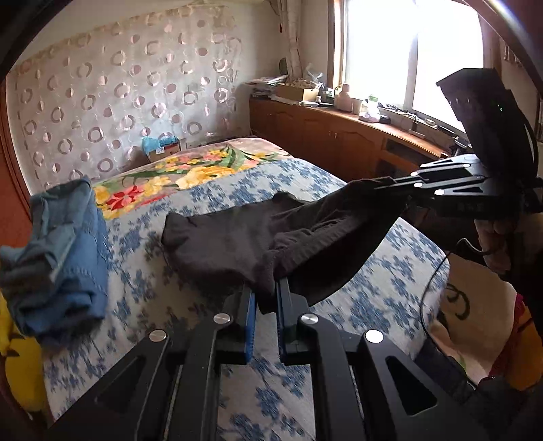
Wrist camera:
farther target (the blue-flowered bedspread at [390, 299], the box at [161, 149]): the box
shallower of the point at [152, 81] and the point at [237, 309]: the point at [237, 309]
the wooden cabinet at [339, 136] / the box at [161, 149] distance: 56.2 in
